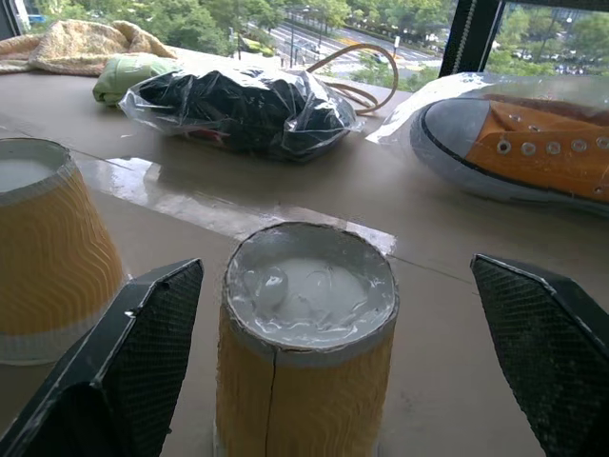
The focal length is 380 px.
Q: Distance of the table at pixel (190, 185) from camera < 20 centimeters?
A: no
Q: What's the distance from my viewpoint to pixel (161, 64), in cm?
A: 46.7 centimeters from the camera.
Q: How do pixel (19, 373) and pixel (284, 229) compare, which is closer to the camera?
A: I'd say pixel (284, 229).
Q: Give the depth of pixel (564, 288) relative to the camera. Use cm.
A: Pixel (564, 288) sits about 7.2 centimeters away.
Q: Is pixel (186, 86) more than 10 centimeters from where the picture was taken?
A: yes
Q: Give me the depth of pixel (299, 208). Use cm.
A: That's 28.4 centimeters.
